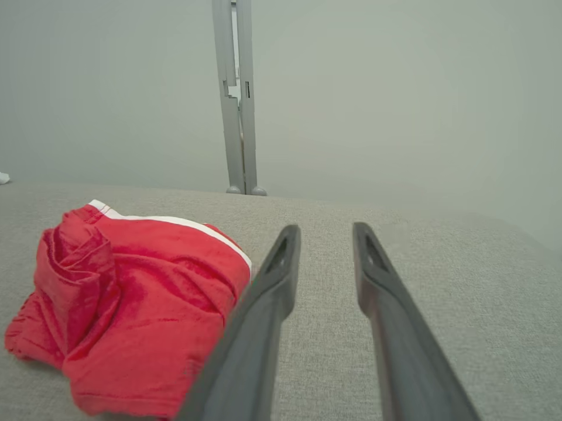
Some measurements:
1. Can you estimate how far the surface at [332, 213] is from the surface at [6, 320] (m)? Roughly is fine.
The distance is about 0.35 m.
2. Can you estimate how far the surface at [216, 232] is from the surface at [468, 175] (m)? Roughly is fine.
The distance is about 0.69 m.
3. Can you estimate how far the surface at [164, 93] is from the surface at [98, 397] (m)? Roughly is fine.
The distance is about 0.68 m.
4. Can you see whether the surface at [6, 320] or the surface at [164, 93] is farther from the camera?
Farther: the surface at [164, 93]
5. I want the one farther from the camera, the surface at [332, 213] or the surface at [468, 175].
The more distant is the surface at [468, 175].
6. Depth of the surface at [88, 37] minus depth of the surface at [216, 232] (m)? Roughly is fine.
Something like 0.40 m.
7. Find the depth of the surface at [98, 397]. In m, please. Roughly is fine.
Looks like 0.17 m.
